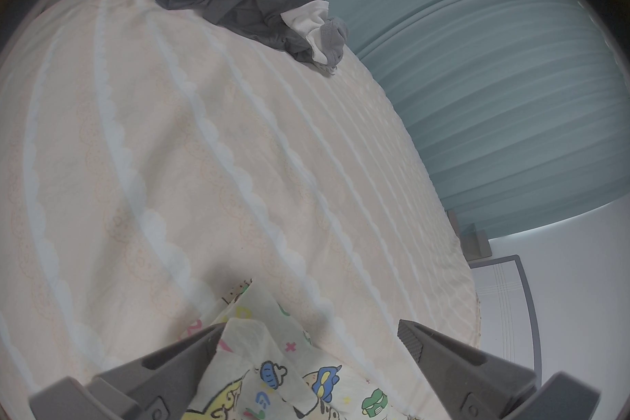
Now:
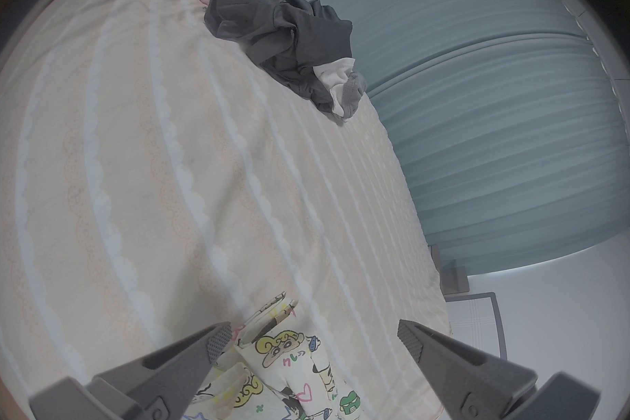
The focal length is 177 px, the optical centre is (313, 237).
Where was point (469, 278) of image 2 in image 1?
[491, 241]
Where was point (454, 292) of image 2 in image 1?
[477, 258]
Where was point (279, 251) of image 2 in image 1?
[248, 211]
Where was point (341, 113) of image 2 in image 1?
[324, 61]
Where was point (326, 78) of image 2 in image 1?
[300, 25]
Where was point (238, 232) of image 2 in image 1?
[181, 189]
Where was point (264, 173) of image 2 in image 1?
[222, 116]
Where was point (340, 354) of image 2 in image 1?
[357, 345]
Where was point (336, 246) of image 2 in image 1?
[335, 203]
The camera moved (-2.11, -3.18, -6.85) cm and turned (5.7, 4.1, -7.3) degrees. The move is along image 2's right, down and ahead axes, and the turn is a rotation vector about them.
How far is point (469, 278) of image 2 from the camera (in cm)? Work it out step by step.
Match in image 1: (491, 241)
Lens distortion: too large to triangulate
Depth by eye ≈ 125.7 cm
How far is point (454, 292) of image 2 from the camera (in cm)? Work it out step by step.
Match in image 1: (477, 258)
Lens distortion: too large to triangulate
Depth by eye ≈ 117.7 cm
